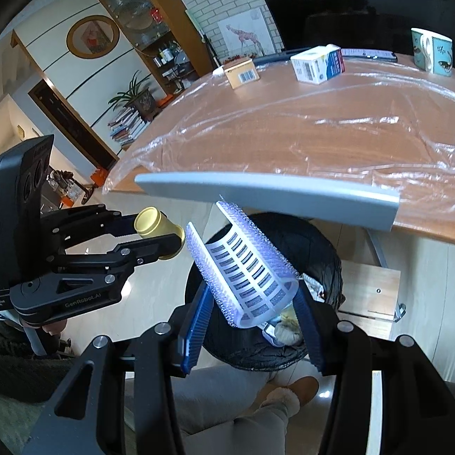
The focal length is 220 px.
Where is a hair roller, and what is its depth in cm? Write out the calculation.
Location: (245, 273)
Opposite edges: (210, 287), (271, 242)
Size in pixels = √((271 − 210)² + (287 − 242)²) = 76 px
Actual size ≈ 4.0 cm
Depth = focal length × actual size / size in pixels = 220 × 4.0 / 76 = 11.6 cm
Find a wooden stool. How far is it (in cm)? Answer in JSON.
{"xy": [369, 290], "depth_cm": 43.9}
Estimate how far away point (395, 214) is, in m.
0.12
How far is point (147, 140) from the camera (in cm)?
36.8
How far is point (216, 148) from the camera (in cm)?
24.6
